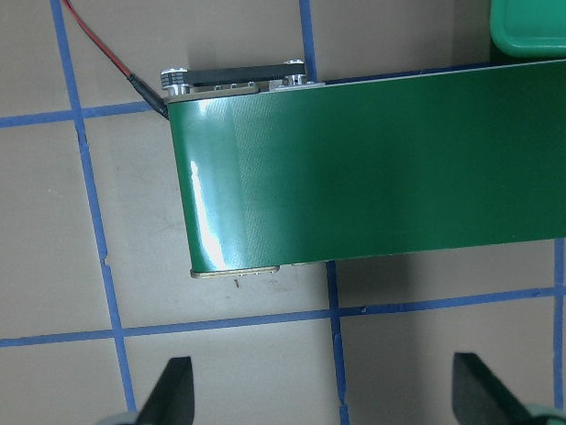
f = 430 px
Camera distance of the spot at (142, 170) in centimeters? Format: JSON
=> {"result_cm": 43.8}
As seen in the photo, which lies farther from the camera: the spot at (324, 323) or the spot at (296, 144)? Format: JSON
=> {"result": "spot at (324, 323)"}
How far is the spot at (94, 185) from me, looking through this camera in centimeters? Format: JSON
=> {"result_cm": 44.2}
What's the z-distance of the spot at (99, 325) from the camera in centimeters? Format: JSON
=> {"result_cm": 47.0}
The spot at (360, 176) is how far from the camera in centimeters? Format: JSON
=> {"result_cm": 36.3}
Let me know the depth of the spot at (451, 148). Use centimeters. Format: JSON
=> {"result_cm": 35.8}
